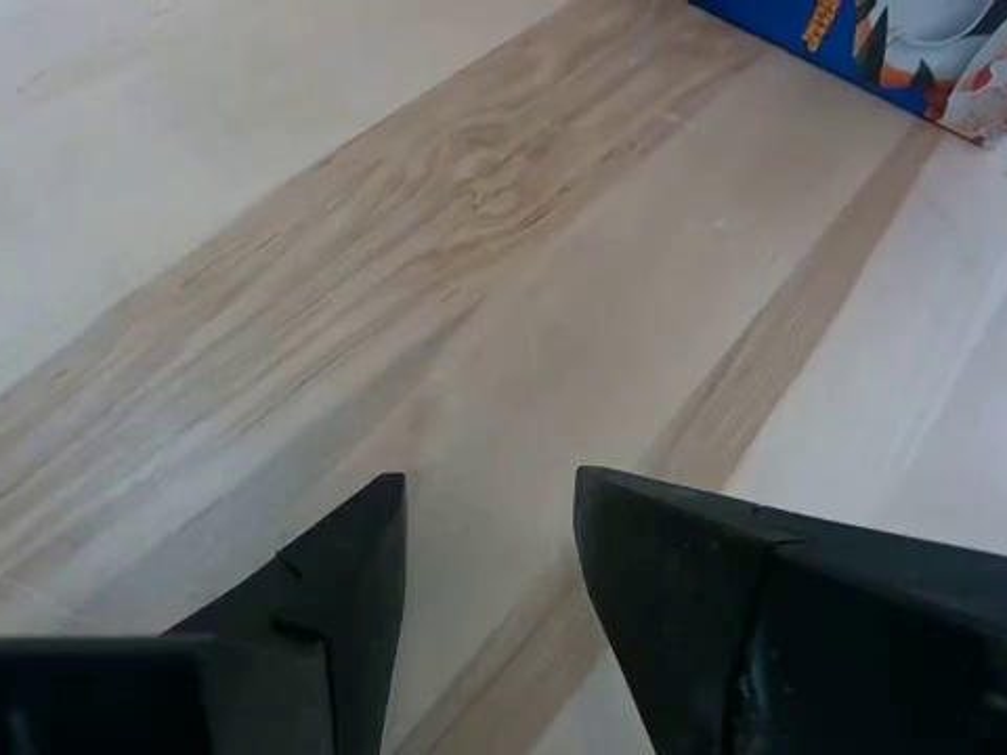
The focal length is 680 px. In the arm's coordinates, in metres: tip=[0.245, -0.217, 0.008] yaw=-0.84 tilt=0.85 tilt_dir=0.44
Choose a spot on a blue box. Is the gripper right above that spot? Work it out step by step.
Blue box: pixel (924, 51)
Where the gripper would land: (465, 518)
Gap right in the image ≈ 0.116 m
Gap up in the image ≈ 0.120 m
Image right, in the arm's axes = (cos(yaw), sin(yaw)) = (cos(-0.84), sin(-0.84)) = (0.667, -0.745)
Image up, in the arm's axes = (-sin(yaw), cos(yaw)) = (0.745, 0.667)
Move = gap right · image right + gap up · image up = 0.116 · (0.667, -0.745) + 0.120 · (0.745, 0.667) = (0.167, -0.006) m
Target = tip + move = (0.245, -0.217) + (0.167, -0.006) = (0.412, -0.223) m
Length of the move = √(0.167² + (-0.006)²) = 0.167 m
Lined up (within 0.02 m)? 0.167 ≥ 0.02, so no
